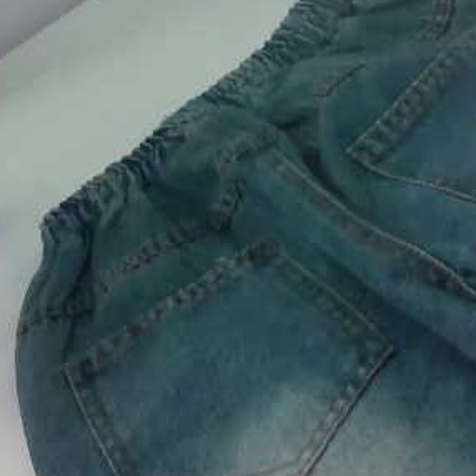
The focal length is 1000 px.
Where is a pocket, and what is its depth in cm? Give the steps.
Pixel: (217, 398)
Edges: (111, 467), (356, 312)
Size in the image = √((356 - 111)² + (467 - 312)²) = 290 px
True size ≈ 12.2 cm
Depth = focal length × true size / size in the image = 1000 × 12.2 / 290 = 42.1 cm
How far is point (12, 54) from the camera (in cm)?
97.8
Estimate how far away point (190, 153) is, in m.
0.596
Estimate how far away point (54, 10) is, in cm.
101.1
